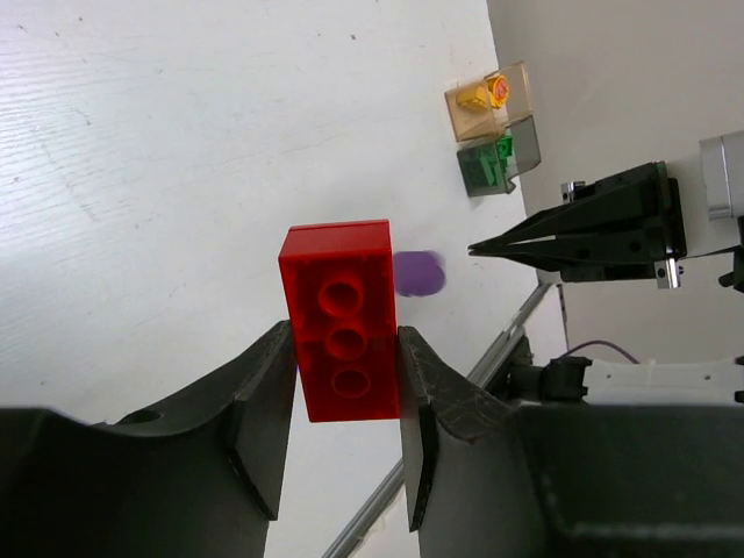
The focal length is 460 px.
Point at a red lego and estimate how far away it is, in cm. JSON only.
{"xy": [337, 266], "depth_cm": 13.0}
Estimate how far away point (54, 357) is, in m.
0.285
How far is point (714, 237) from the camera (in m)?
0.258
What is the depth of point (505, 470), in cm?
4.4
